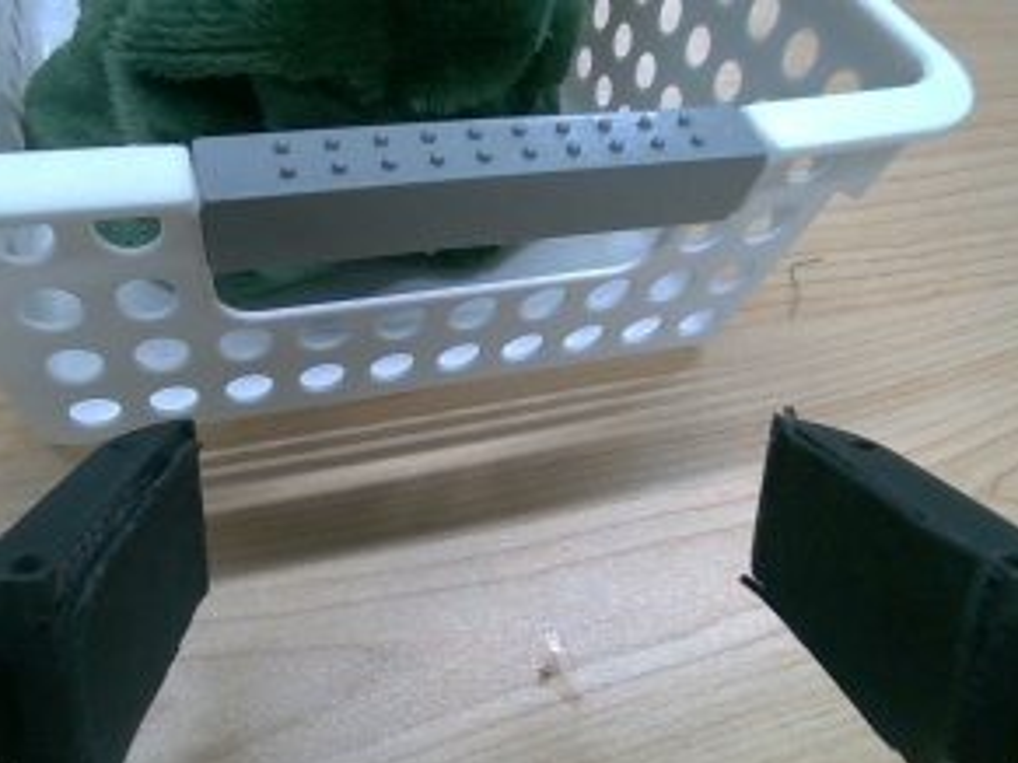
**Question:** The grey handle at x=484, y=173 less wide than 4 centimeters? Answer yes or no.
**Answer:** Yes

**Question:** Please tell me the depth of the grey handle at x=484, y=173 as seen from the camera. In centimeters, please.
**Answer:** Approximately 9.9 centimeters

